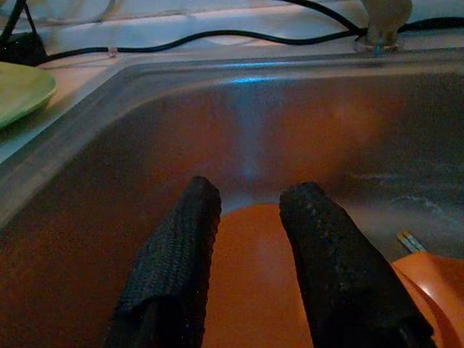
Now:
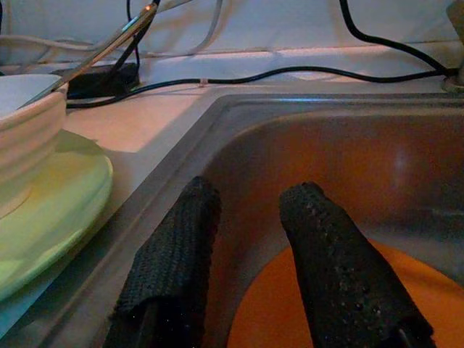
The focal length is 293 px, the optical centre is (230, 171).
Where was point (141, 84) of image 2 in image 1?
[47, 56]
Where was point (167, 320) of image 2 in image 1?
on the gripper
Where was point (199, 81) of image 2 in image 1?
[107, 50]
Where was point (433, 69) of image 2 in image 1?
[347, 29]
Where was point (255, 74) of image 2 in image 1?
[172, 40]
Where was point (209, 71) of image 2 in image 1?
[120, 39]
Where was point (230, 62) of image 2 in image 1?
[142, 28]
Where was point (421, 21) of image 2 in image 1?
out of view
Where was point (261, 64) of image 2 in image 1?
[176, 29]
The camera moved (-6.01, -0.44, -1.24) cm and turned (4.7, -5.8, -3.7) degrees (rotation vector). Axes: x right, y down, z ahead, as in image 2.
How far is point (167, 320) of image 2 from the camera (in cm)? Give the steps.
Match in image 1: it moves with the camera, so can't triangulate
Estimated depth ~ 5.9 cm
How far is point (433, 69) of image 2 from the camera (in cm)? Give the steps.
Match in image 1: (347, 29)
Lens distortion: small
Without the rotation = (347, 29) rotated by (-4.7, 5.8, 3.7) degrees = (387, 60)
Parallax in x = 387 - 433 = -46 px
Pixels from centre = 387 - 230 = 157 px
Depth = (focal length * move right - pixels from centre * move ahead) / parallax = (293 * (-6.01) - 157 * (-1.24)) / (-46) = (-1760.93 - (-194.68)) / (-46) = -1566.25 / (-46) = 34.0 cm
